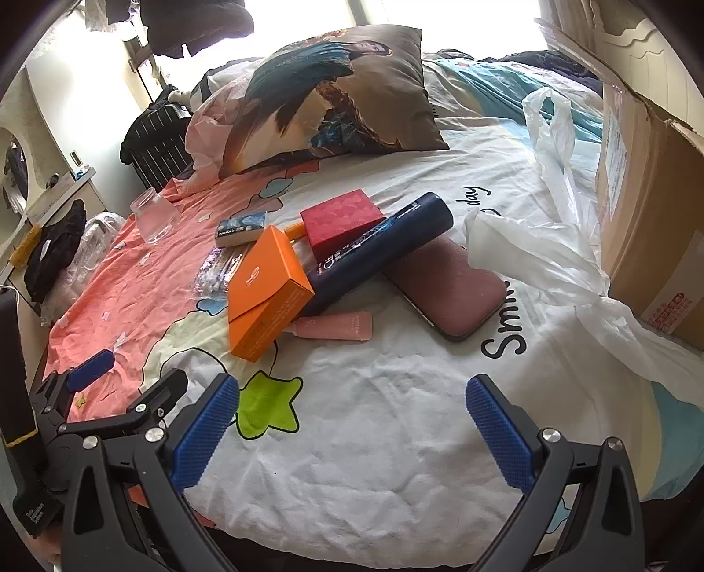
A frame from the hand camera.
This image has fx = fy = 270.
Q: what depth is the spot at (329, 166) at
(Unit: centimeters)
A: 40.1cm
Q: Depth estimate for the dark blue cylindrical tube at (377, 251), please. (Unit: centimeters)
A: 18.4cm
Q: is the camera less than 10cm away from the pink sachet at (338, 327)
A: nope
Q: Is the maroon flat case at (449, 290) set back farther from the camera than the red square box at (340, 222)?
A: nope
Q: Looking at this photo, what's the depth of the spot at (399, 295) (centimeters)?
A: 20.8cm
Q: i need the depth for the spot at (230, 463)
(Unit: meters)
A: 0.154m
